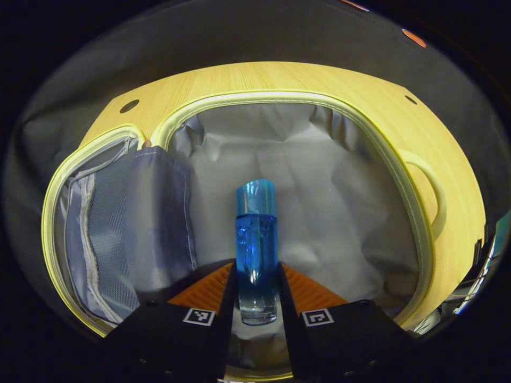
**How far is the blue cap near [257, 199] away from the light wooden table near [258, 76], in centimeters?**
~35.9 cm.

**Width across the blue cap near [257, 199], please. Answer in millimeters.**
~33 mm.

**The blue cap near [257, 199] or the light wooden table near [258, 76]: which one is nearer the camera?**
The blue cap.

